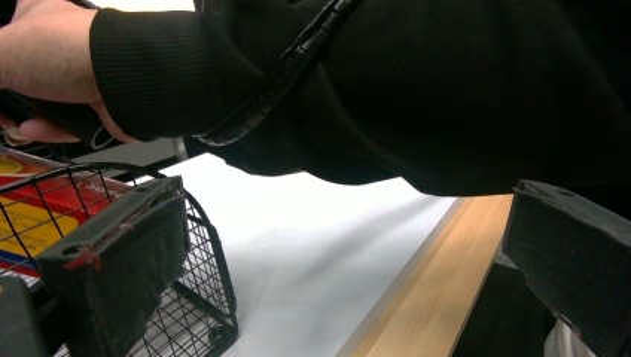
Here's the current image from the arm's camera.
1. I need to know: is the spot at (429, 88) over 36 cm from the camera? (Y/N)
N
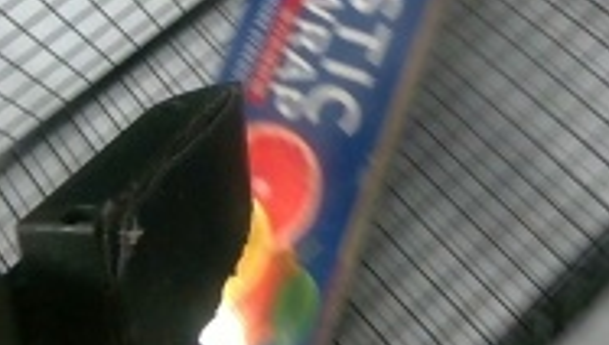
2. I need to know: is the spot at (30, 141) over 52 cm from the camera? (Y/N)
N
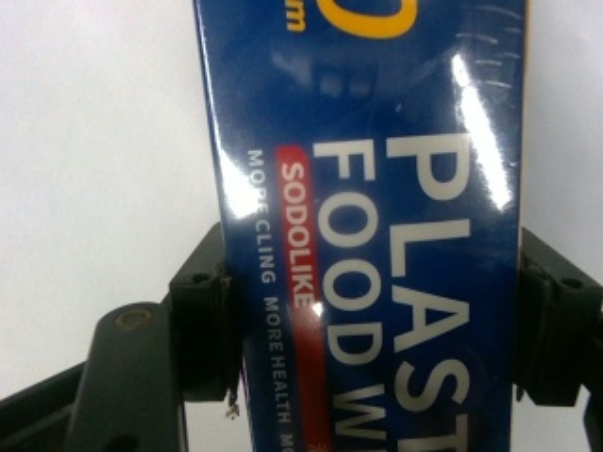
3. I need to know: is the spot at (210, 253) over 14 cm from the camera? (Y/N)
N
